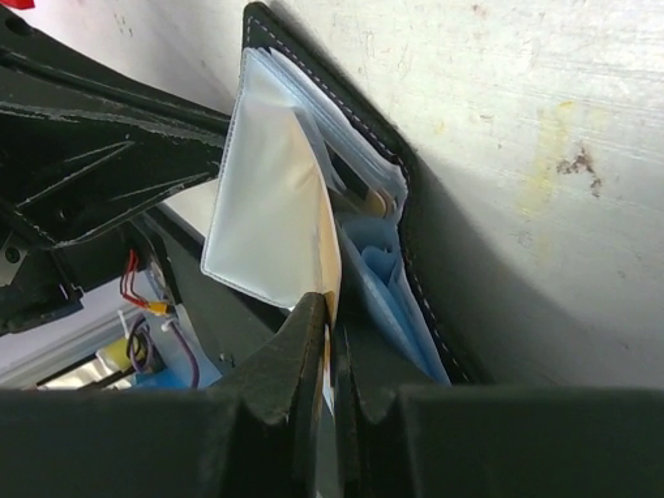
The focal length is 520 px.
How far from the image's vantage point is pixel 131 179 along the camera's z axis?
18.4 centimetres

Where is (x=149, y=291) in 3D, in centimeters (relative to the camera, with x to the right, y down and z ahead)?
(-20.0, 4.6, 56.5)

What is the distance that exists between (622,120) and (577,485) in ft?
0.191

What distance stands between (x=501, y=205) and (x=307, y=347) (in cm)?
4.6

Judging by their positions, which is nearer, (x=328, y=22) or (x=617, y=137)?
(x=617, y=137)

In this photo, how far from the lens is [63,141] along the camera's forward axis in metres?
0.171

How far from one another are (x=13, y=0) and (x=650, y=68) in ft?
1.057

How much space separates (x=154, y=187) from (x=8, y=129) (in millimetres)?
49

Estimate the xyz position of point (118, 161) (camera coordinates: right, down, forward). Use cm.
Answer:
(-7.4, -3.0, 17.7)

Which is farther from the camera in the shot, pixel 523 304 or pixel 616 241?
pixel 523 304

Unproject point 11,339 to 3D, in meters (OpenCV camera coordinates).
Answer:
(-0.456, 0.129, 0.733)

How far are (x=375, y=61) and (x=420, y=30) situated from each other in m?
0.016

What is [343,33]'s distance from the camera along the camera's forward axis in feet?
0.370

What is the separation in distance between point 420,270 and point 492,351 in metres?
0.025

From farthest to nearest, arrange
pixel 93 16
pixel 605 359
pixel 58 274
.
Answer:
pixel 58 274
pixel 93 16
pixel 605 359

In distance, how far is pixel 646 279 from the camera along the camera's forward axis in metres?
0.078

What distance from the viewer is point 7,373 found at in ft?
2.410

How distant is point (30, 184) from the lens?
180mm

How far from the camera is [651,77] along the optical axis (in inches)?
2.56

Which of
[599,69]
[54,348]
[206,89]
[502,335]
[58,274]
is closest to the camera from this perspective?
[599,69]

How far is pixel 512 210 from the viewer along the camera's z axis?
0.095 meters

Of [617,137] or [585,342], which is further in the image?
[585,342]

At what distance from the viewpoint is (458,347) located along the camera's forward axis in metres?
0.118
